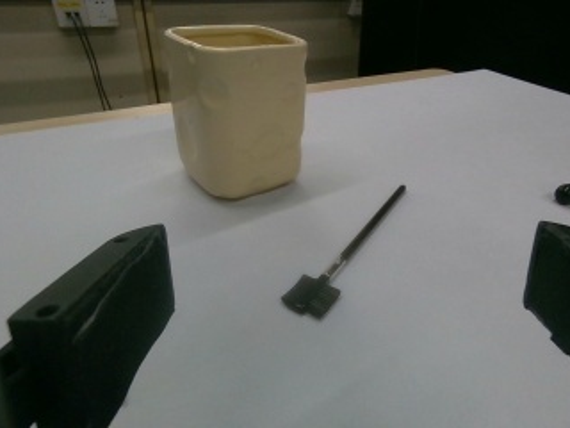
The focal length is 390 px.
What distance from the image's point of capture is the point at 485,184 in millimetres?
328

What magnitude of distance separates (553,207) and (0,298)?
38.2 cm

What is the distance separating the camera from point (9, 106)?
1.253m

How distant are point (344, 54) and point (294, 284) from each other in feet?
6.037

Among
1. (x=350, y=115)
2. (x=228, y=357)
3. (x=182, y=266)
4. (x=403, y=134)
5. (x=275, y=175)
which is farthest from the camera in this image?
(x=350, y=115)

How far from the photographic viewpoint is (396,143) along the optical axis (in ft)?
1.301

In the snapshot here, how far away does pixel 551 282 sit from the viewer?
0.265ft

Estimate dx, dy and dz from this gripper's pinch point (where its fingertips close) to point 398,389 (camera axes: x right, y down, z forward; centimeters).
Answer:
(3.4, 7.2, 5.9)

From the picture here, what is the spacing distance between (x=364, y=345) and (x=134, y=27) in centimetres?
144.2

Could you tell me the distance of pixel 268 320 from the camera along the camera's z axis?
0.203 m

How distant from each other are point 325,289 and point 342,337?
0.107 ft

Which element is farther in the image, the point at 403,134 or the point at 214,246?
the point at 403,134

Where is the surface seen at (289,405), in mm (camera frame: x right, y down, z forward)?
(2, 82, 165)

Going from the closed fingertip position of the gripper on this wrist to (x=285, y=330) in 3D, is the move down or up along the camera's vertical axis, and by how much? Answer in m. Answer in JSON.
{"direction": "down", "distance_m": 0.052}

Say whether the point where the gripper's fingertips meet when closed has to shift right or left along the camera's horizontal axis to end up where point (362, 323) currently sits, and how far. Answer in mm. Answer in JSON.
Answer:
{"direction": "right", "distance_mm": 24}

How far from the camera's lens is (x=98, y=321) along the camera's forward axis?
0.219 feet

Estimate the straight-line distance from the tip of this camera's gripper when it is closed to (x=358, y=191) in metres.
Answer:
0.207

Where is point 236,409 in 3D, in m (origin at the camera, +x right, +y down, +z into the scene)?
(-0.020, 0.082, 0.164)

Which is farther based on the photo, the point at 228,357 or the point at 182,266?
the point at 182,266

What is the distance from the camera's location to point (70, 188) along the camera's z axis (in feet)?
1.009

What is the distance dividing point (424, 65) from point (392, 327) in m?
1.494

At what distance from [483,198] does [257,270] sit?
201mm

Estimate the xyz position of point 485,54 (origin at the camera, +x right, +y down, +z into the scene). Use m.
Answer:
(0.648, -0.516, 1.202)

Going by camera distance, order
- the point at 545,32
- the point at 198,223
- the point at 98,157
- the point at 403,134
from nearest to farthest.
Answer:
the point at 198,223 → the point at 98,157 → the point at 403,134 → the point at 545,32

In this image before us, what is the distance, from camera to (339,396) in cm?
16.8

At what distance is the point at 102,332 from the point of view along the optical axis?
0.068 metres

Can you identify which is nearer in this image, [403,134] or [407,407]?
[407,407]
